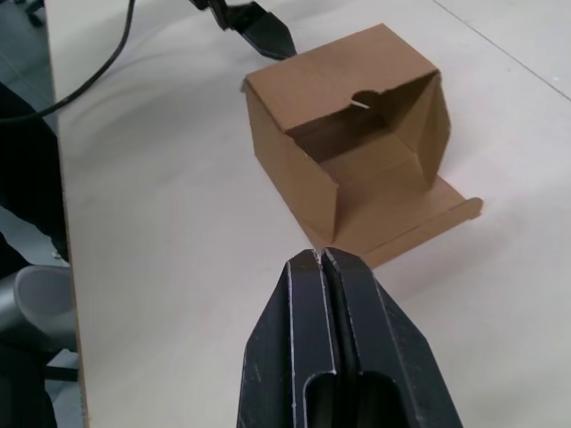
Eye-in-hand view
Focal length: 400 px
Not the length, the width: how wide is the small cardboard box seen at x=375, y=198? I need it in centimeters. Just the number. 11.9
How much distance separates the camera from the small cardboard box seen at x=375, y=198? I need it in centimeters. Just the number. 27.1
